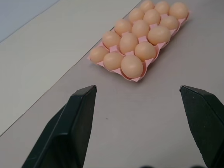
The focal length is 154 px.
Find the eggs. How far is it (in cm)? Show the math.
Pixel: (132, 66)
Endpoints: (120, 66), (143, 66)
Apparent span = 143 - 120 = 23 px
Actual span ≈ 4.1 cm
Depth = focal length * actual span / apparent span = 154 * 4.1 / 23 = 27.5 cm
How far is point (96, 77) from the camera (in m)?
0.334
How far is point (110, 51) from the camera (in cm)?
32.3
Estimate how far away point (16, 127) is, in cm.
30.3
